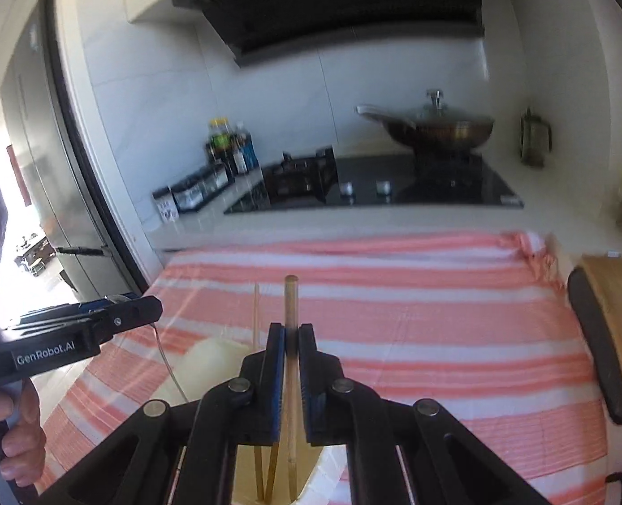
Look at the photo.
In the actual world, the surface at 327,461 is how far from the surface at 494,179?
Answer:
0.735 m.
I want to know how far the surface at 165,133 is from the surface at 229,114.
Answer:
0.346 m.
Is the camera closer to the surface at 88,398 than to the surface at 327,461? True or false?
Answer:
False.
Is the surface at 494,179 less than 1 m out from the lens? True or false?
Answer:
True.
